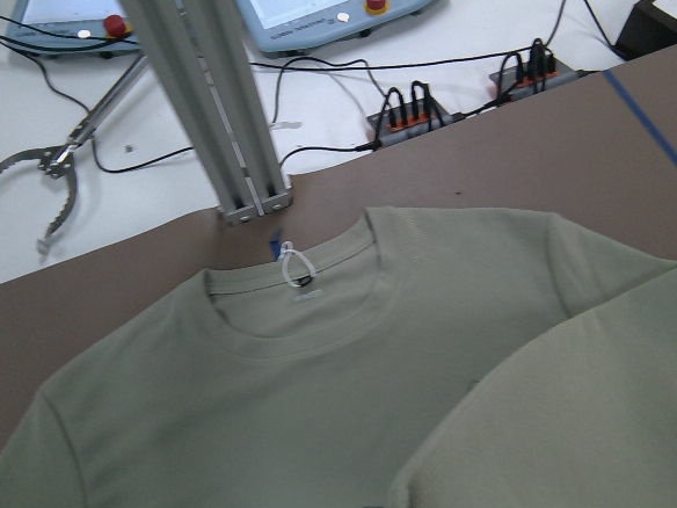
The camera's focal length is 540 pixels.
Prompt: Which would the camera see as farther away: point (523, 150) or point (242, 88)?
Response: Point (523, 150), by depth.

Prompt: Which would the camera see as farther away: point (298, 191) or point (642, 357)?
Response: Point (298, 191), by depth.

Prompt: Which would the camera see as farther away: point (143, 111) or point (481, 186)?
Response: Point (143, 111), by depth.

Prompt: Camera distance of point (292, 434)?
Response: Close to 43.1 centimeters.

